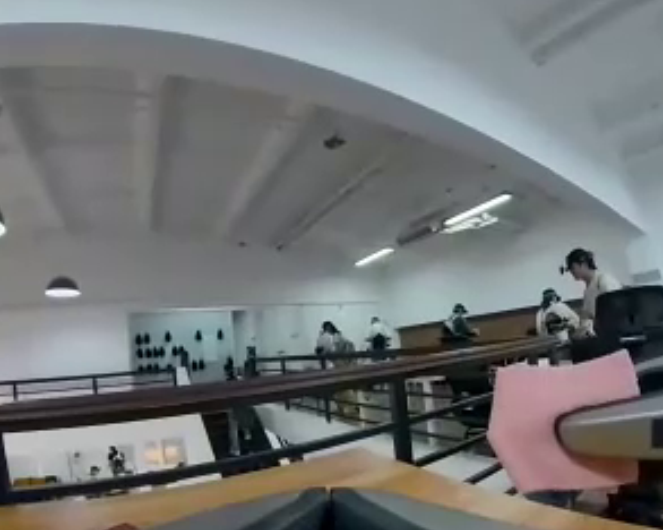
what is distance of the spot at pixel column 415, row 259 to the camera
Answer:
19.4 ft
Could you estimate how far the spot at pixel column 627, row 245 is from the camera?
Answer:
12.7 ft
The spot at pixel column 410, row 288 further away than the spot at pixel column 636, row 250?
Answer:
Yes
